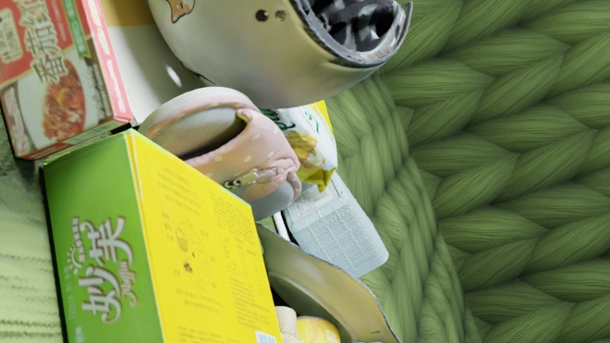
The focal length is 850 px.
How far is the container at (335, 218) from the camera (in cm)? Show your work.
Edge pixels: (303, 183), (365, 274)
Real size ≈ 13.4 cm
Apparent size = √((365 − 303)² + (274 − 183)²) = 110 px
Depth = focal length × real size ÷ apparent size = 850 × 13.4 ÷ 110 = 103.5 cm
